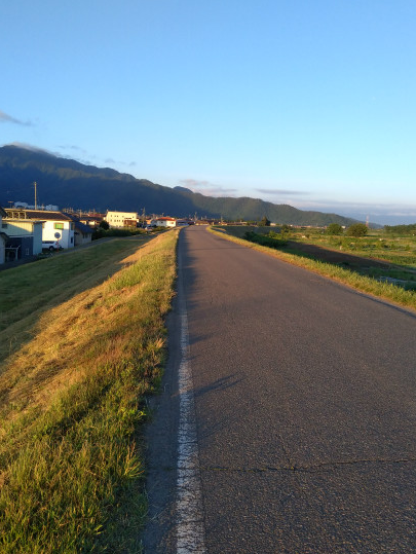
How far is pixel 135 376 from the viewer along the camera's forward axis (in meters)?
5.00

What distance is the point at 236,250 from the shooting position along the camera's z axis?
30074 mm

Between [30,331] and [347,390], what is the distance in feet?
29.6

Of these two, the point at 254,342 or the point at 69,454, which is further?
the point at 254,342

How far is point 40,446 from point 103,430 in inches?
19.5

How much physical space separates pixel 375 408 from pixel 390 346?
252 centimetres

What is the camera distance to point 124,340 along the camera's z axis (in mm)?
6494

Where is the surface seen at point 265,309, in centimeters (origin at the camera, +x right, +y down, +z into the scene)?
(129, 73, 936)

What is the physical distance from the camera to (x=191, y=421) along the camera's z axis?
405 cm

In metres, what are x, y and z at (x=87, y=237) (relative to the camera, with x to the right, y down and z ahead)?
(-19.56, -6.37, 68.83)

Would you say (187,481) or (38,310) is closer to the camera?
(187,481)

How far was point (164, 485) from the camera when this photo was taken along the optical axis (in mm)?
3081

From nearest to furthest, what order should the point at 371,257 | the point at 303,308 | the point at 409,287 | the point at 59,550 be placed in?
the point at 59,550 < the point at 303,308 < the point at 409,287 < the point at 371,257

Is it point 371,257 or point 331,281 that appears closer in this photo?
point 331,281

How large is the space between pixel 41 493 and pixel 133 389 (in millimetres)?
1828

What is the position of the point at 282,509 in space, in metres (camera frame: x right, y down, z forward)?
(0.49, 1.52, 2.79)

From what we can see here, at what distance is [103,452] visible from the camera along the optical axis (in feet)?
10.6

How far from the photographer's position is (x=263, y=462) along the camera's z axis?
3.34 meters

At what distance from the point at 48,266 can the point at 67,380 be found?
27.7 m

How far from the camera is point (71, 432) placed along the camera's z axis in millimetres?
3711

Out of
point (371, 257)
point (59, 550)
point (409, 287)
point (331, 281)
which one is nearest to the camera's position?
point (59, 550)

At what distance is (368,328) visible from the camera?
7.73 metres

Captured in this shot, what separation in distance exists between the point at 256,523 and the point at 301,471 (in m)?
0.70
